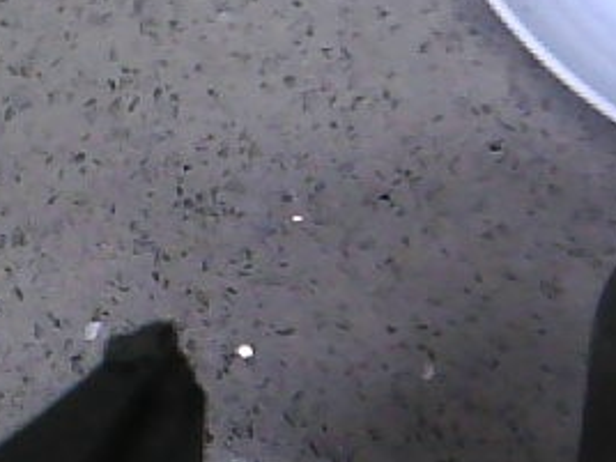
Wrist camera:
**From point 313,244, how far is point 389,334? Answer in centimeters.**
2.7 cm

**What is the distance between the camera and point 389,334? Answer in centimeters.**
25.6 cm

**Guess how far point 251,442 is from the lens. Answer in centimeters.**
25.7 cm

**I'm wondering how far point 3,237 is from point 72,90. Answer in centimeters.**
3.9 cm

**distance camera point 54,125
Answer in centimeters.**
28.0 cm

**Depth reading at point 3,237? Answer in centimeters.**
27.7 cm

**Tell me the distance between the camera and point 72,90. Answer in centimeters.**
28.1 cm

